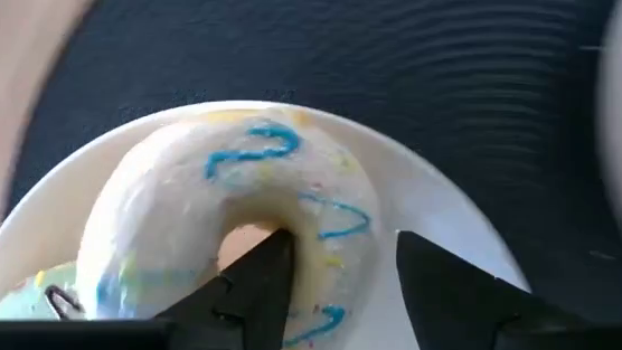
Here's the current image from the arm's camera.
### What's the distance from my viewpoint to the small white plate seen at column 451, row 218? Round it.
5 inches

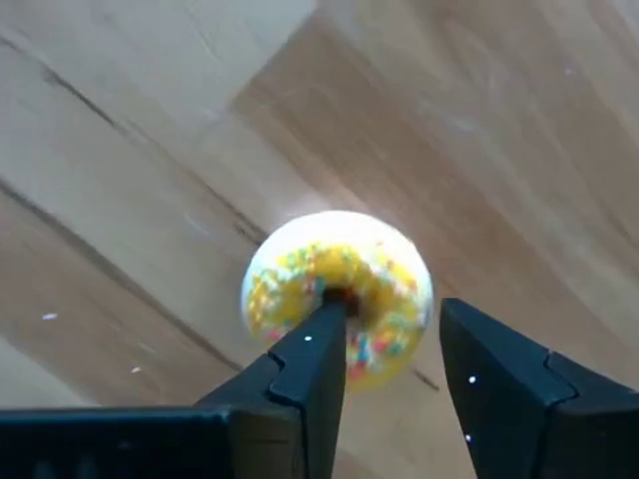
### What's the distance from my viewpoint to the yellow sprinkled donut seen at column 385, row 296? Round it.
4 inches

